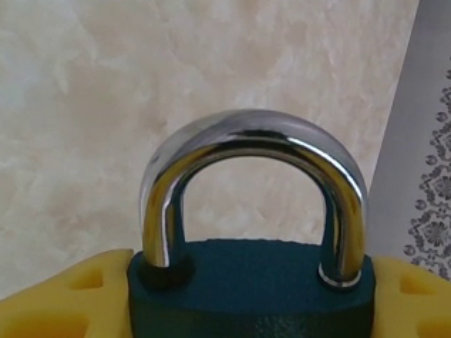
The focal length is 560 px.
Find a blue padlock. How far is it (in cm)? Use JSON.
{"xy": [251, 334], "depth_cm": 7.9}
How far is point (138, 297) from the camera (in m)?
0.08
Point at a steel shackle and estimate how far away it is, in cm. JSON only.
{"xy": [225, 135], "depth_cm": 7.8}
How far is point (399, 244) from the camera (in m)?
0.72
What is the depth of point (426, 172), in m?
0.73
